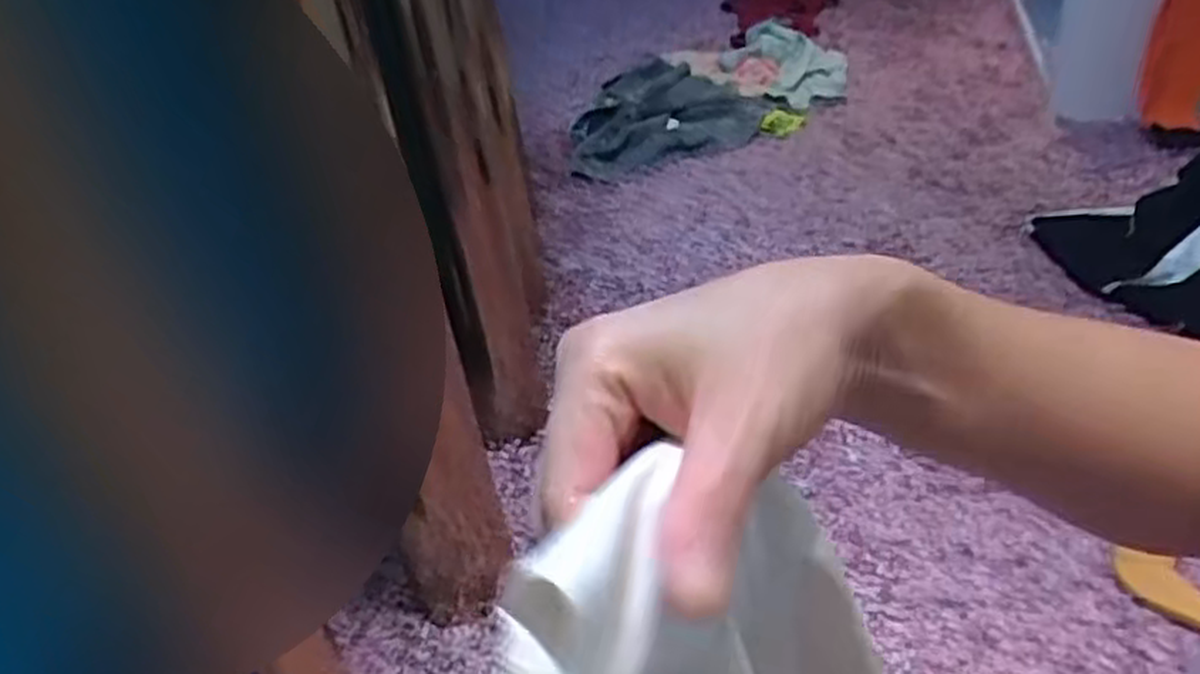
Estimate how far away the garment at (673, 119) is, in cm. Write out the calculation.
Opposite edges: (572, 162), (777, 105)
True span ≈ 38.2 cm
Span in the image = √((777 − 572)² + (162 − 105)²) = 213 px
Focal length ≈ 900 px
Distance = focal length × true span / span in the image = 900 × 38.2 / 213 = 161.4 cm
